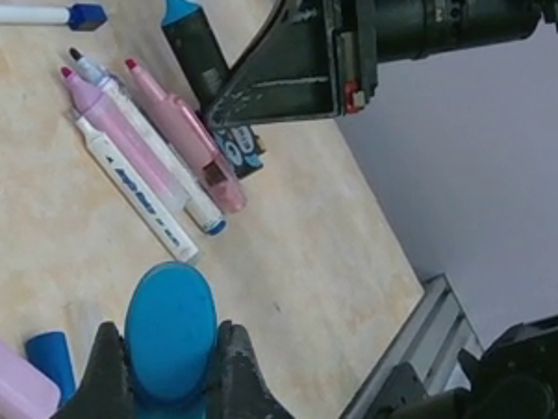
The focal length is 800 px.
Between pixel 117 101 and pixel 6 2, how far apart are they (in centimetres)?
8.0

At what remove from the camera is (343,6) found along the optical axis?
476 mm

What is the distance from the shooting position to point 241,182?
22.33 inches

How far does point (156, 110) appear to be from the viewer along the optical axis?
48.6 cm

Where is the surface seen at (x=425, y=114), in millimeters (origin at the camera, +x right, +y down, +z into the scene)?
(141, -94, 818)

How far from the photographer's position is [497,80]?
0.789 metres

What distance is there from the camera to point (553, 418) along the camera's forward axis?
0.491 metres

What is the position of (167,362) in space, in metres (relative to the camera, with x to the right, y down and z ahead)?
(-0.018, 0.025, 0.127)

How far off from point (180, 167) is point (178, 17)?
0.089 m

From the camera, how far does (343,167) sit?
752 millimetres

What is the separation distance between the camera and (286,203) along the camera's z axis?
612mm

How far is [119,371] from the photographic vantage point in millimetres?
114

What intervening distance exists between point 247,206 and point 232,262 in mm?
61

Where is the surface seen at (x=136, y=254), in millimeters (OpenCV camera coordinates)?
(-77, 24, 424)

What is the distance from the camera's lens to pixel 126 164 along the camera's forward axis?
1.425ft

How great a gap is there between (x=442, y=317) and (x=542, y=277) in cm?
10.7

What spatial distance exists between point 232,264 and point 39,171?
0.523 feet

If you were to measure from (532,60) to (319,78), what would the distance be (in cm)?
35.4
